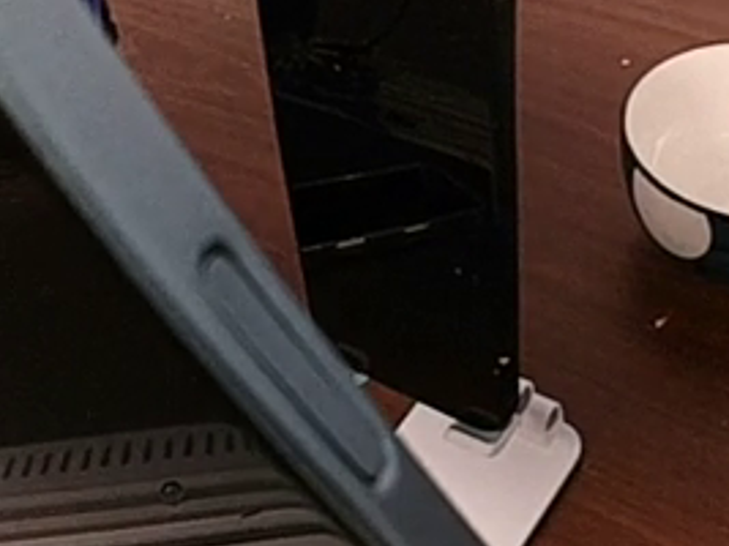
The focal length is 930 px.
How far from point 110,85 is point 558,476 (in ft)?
0.978

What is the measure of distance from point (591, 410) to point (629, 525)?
2.00 inches

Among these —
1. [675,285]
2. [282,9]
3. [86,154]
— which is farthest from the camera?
[675,285]

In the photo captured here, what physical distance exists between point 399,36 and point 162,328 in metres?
0.162

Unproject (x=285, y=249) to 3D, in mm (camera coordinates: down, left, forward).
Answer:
(-11, 37, 438)

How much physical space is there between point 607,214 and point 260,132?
0.648 ft

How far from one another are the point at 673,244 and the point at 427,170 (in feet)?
0.526

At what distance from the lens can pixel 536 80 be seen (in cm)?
48.2

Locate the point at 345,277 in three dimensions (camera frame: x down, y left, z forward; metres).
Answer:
(0.001, 0.005, 0.262)

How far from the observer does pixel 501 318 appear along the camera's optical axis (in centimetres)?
22.9

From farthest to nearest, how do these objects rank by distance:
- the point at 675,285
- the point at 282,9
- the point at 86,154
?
the point at 675,285 → the point at 282,9 → the point at 86,154

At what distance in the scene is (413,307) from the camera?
0.819ft

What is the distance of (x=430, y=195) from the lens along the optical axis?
22.0 centimetres

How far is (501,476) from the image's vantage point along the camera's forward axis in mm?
327

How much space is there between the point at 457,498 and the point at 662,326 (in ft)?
0.364

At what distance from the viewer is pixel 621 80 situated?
469mm

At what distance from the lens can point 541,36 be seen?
0.510 m

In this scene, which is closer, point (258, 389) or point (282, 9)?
point (258, 389)

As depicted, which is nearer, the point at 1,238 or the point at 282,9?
the point at 1,238

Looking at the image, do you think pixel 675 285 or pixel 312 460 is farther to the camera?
pixel 675 285

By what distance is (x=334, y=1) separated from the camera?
0.206m

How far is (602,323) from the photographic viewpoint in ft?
1.208

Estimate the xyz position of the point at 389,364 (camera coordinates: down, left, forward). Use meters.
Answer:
(0.027, -0.007, 0.272)
